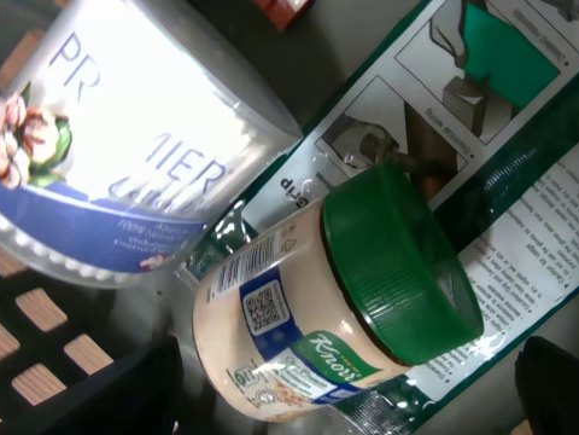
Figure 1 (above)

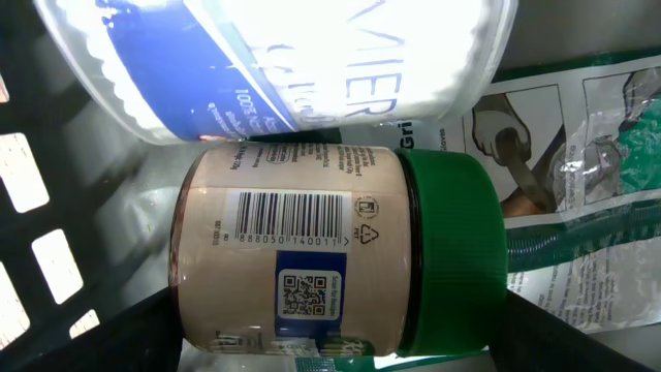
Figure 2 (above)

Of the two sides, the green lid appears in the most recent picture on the right.
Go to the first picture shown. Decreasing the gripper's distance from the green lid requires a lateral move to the right.
